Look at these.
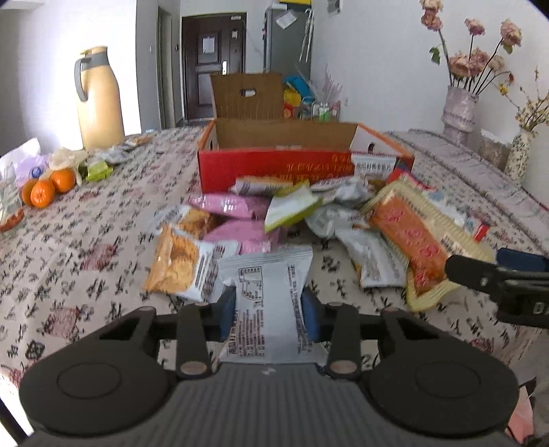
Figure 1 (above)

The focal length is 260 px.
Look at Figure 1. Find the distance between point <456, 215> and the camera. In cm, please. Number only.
23.7
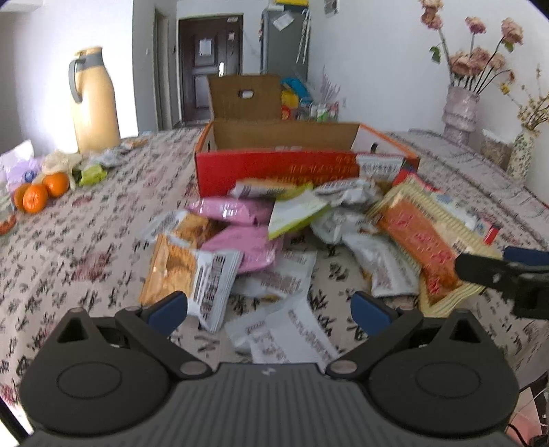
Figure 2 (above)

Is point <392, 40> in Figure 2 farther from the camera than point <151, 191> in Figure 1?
yes
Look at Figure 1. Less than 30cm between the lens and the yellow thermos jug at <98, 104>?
no
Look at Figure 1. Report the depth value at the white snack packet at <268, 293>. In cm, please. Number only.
13.9
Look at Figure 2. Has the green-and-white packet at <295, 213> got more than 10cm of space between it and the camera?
yes
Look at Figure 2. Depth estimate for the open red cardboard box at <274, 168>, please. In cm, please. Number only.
31.6
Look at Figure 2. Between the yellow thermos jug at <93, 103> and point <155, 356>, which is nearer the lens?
point <155, 356>
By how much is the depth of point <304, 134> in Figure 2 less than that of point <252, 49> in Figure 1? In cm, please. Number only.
330.8
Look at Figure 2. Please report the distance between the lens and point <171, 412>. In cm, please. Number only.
4.0
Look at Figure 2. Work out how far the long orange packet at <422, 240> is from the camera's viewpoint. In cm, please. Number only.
21.8
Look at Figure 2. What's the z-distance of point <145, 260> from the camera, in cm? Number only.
23.6
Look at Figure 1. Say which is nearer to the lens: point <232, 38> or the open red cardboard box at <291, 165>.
open red cardboard box at <291, 165>
